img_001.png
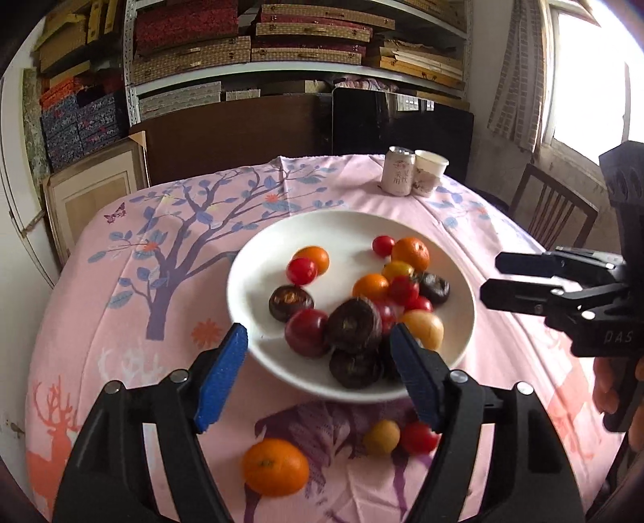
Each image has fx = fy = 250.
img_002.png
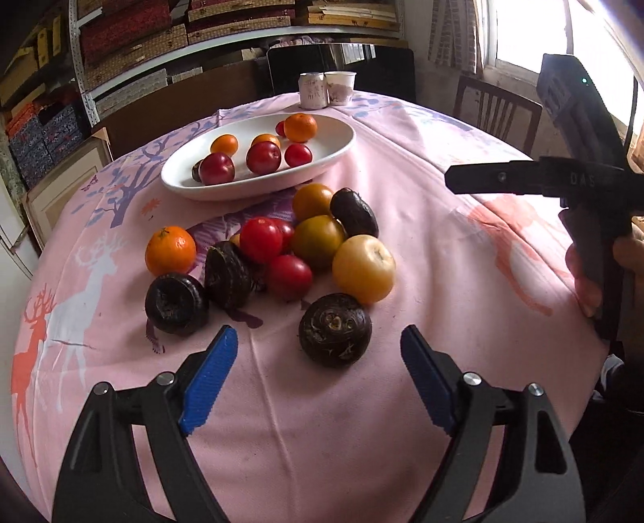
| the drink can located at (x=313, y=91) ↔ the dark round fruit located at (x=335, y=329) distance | 53.5 centimetres |
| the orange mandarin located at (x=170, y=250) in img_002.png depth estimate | 16.4 centimetres |
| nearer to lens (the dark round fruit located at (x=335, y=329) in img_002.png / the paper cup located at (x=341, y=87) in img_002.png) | the dark round fruit |
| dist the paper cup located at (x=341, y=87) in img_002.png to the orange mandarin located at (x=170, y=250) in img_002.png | 52.0 centimetres |
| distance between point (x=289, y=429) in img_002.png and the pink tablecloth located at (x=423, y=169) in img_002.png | 29.5 centimetres |
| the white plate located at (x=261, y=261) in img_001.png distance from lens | 27.3 centimetres |
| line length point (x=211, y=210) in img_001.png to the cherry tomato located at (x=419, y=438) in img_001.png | 43.2 centimetres |
